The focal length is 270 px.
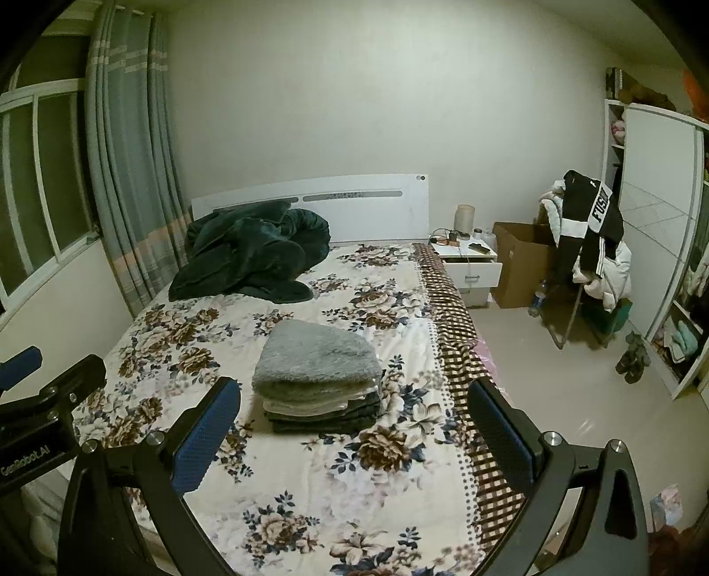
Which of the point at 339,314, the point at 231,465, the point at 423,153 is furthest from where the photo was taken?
the point at 423,153

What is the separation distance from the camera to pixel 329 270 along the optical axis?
1.557 meters

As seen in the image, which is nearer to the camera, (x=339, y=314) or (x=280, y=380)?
(x=280, y=380)

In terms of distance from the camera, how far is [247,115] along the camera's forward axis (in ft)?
4.910

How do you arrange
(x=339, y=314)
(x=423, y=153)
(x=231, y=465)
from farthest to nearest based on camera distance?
(x=423, y=153) > (x=339, y=314) > (x=231, y=465)

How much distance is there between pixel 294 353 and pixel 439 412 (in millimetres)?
457

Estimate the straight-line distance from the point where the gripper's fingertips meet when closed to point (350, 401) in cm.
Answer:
57.3

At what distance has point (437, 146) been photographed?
163.5 cm

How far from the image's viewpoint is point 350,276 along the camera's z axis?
147.6cm

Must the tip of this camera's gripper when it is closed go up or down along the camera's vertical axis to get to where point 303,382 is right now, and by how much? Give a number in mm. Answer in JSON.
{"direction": "down", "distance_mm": 148}

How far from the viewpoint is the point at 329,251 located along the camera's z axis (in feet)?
5.827

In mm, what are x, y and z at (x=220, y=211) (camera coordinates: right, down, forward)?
(-1019, -682, 1824)

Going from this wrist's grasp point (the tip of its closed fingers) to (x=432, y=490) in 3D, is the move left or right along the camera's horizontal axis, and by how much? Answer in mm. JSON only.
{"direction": "right", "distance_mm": 196}

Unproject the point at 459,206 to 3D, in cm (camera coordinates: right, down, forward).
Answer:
(79.8, -70.7, 186.0)

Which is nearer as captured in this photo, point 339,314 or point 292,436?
point 292,436

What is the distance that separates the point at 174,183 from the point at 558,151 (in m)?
3.129

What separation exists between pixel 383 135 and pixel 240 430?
6.064ft

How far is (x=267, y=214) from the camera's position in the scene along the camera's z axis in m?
1.493

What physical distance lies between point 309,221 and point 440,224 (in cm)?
98.4

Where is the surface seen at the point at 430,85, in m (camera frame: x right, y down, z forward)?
(0.535, -1.487, 1.386)

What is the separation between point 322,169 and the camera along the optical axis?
1736 millimetres

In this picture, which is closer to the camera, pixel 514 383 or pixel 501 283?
pixel 514 383

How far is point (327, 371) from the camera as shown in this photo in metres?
0.601

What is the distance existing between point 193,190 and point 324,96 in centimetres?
122.9

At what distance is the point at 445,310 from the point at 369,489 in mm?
817

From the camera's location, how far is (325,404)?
25.77 inches

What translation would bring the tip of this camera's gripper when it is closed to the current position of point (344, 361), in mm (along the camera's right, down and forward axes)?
(-23, 108, 506)
